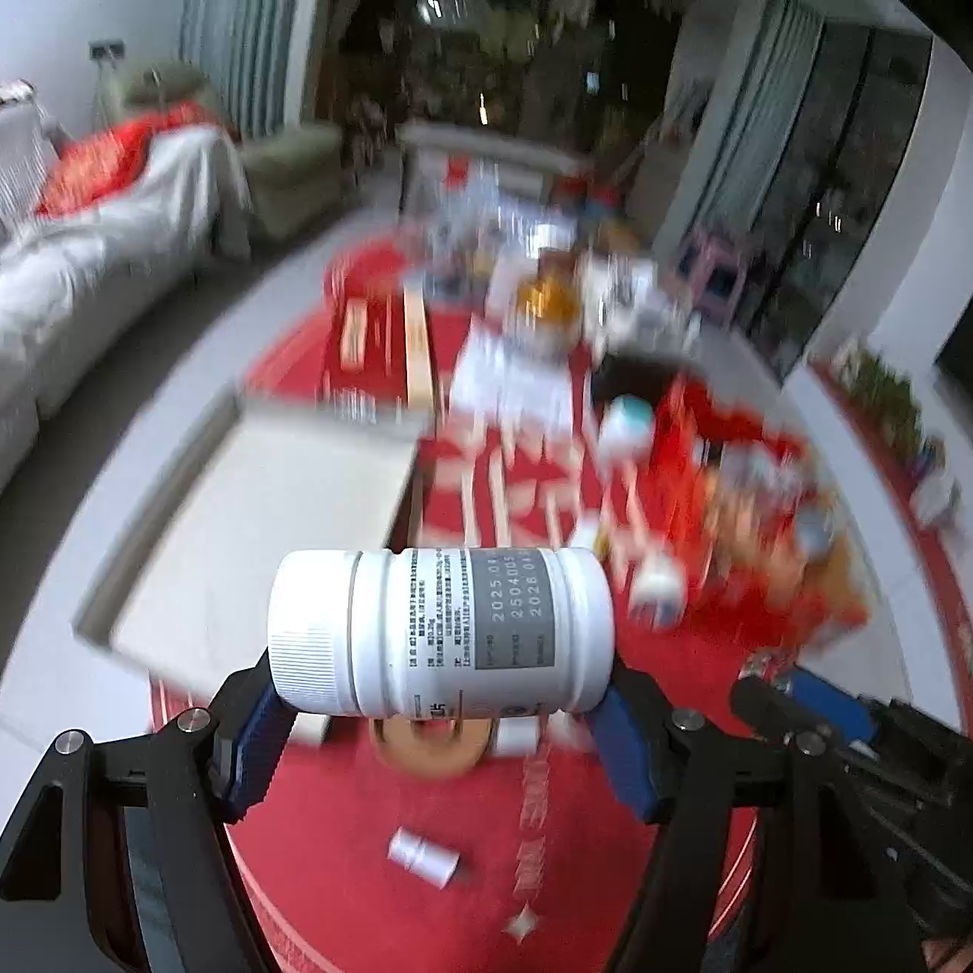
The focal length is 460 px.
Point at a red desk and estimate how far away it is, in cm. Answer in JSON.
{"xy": [331, 868], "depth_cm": 23.0}
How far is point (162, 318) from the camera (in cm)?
121.1
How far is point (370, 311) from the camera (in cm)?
57.5
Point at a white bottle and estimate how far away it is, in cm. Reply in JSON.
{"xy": [443, 629], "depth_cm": 8.3}
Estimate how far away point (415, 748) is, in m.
0.29
